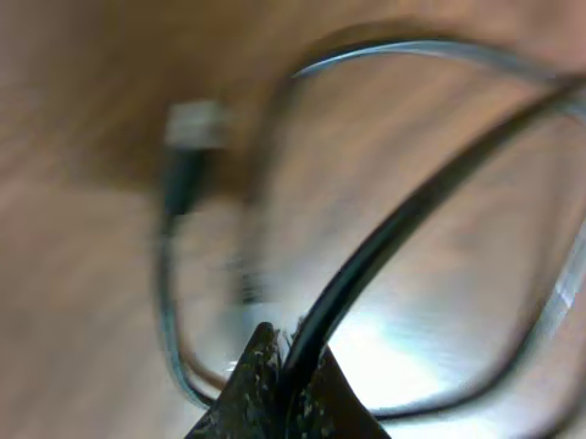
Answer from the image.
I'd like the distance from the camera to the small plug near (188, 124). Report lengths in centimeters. The camera is 12.4 centimeters from the small plug near (188, 124).
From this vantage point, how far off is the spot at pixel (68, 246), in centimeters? Somewhere near 12.7 centimeters.
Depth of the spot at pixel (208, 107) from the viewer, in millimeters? 123 millimeters from the camera.
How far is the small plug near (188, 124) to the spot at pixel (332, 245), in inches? About 2.5 inches.
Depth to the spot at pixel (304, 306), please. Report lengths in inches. Approximately 5.6 inches.
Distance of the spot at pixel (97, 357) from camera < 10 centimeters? nope
